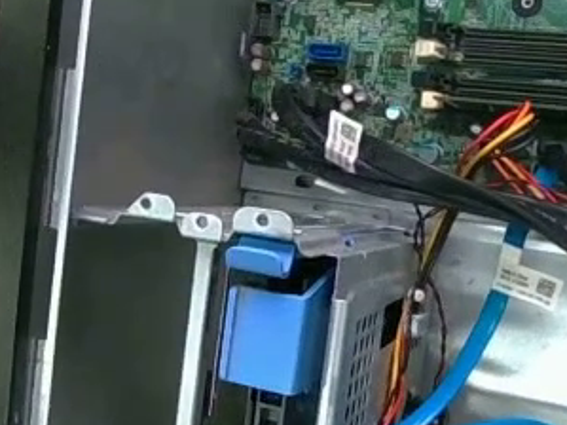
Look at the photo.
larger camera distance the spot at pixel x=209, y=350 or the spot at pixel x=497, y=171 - the spot at pixel x=497, y=171
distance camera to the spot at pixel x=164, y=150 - 11.3 inches
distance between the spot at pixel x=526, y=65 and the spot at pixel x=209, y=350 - 6.9 inches
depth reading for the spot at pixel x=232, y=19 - 12.9 inches
